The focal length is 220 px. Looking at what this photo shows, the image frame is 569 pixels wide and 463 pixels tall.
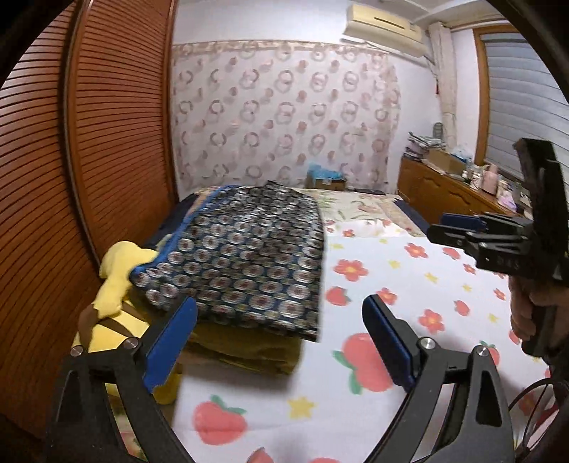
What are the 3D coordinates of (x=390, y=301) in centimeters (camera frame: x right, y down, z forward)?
(15.2, 8.4, 26.3)

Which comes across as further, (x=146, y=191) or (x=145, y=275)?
(x=146, y=191)

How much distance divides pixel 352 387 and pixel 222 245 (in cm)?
20.1

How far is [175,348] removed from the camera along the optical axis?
80 mm

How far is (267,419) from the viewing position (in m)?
0.142

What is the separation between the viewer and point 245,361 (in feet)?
0.583

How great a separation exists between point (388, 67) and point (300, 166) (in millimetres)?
1399

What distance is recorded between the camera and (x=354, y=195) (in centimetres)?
140.4

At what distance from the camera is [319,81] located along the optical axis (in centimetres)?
156.4

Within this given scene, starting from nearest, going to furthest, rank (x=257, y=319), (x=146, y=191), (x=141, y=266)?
(x=257, y=319), (x=141, y=266), (x=146, y=191)

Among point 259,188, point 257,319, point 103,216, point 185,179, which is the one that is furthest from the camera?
point 185,179

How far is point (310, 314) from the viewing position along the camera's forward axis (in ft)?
0.530

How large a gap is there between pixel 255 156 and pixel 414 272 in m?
1.844

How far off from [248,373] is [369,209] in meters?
1.222

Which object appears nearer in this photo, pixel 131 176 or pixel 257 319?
pixel 257 319

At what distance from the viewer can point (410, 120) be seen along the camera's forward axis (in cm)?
169.4

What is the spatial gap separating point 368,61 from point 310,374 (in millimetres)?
2325

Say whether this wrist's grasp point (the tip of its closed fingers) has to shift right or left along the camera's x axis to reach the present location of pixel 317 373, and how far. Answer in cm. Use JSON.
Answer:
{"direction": "right", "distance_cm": 3.9}

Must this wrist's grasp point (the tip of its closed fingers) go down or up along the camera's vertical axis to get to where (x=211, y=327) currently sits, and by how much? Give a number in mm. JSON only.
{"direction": "down", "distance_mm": 38}

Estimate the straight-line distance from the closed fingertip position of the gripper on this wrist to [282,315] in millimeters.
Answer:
33

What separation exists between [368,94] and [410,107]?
49.0 cm

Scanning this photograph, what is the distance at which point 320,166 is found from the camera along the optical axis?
197.1 cm

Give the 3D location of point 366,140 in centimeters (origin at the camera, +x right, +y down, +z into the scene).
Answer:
(84.3, -94.7, 182.4)

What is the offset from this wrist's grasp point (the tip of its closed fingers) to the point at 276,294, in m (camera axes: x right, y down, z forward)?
(-0.001, 0.010, 0.044)

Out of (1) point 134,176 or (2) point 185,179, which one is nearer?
(1) point 134,176

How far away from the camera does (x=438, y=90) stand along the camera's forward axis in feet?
4.576

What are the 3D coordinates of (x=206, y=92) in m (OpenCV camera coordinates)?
(-0.645, -1.317, 1.567)
